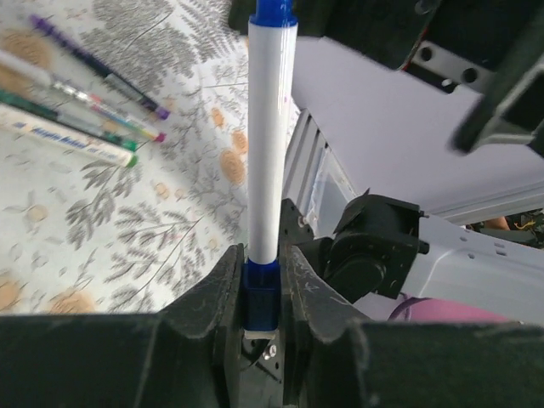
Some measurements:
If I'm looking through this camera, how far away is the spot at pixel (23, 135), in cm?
22.0 centimetres
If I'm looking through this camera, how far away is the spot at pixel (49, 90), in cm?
24.1 centimetres
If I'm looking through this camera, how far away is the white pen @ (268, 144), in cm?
8.7 centimetres
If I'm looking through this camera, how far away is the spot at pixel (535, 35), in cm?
8.9 centimetres
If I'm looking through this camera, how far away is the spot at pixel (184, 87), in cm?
36.1 centimetres
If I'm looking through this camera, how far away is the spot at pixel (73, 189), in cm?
23.6 centimetres
